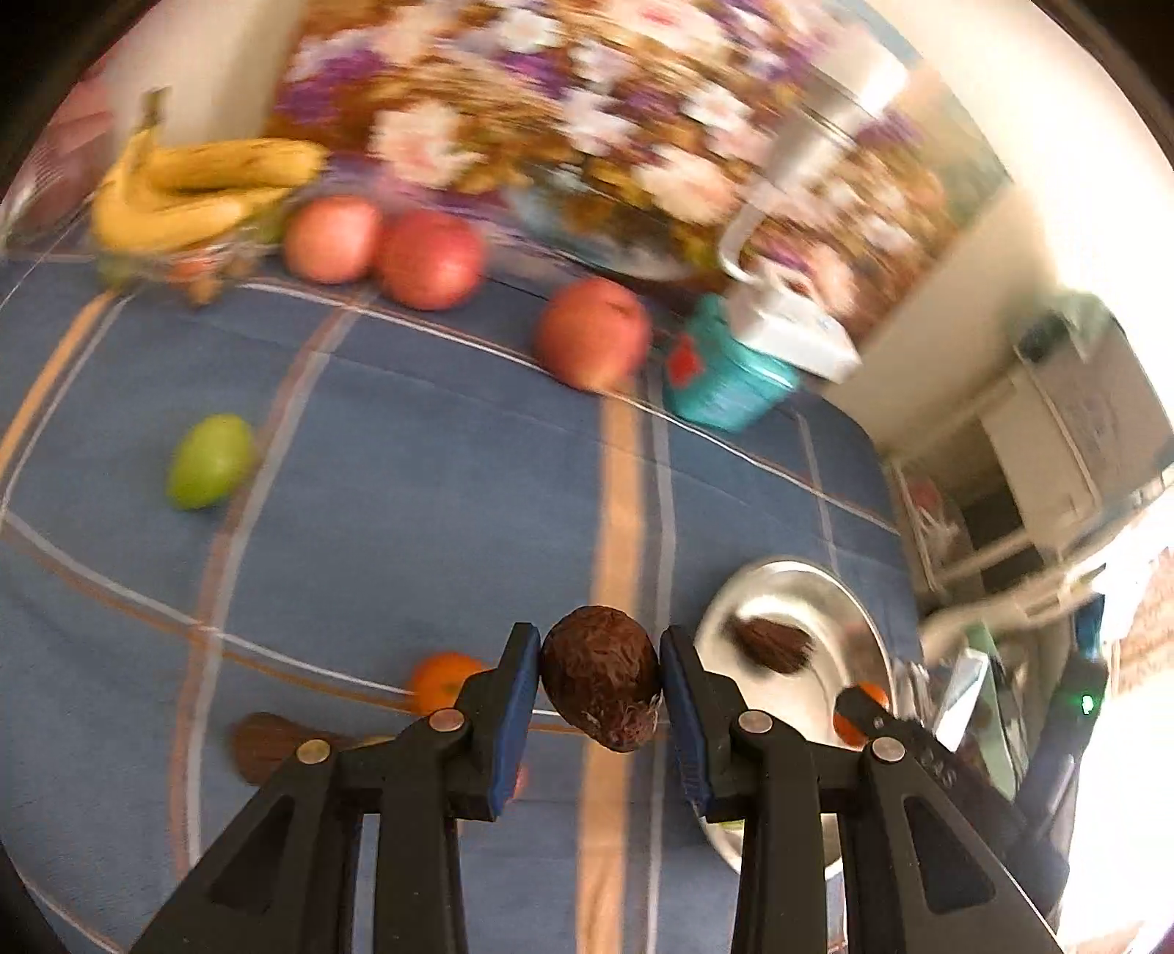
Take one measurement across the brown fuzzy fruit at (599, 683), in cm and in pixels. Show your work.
Actual size ≈ 3.1 cm
Edges: (564, 719), (648, 635)
Size in the image = sqrt((648 - 564)^2 + (719 - 635)^2) = 119 px
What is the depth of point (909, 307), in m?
0.370
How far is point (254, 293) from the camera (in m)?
0.211
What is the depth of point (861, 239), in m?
0.276
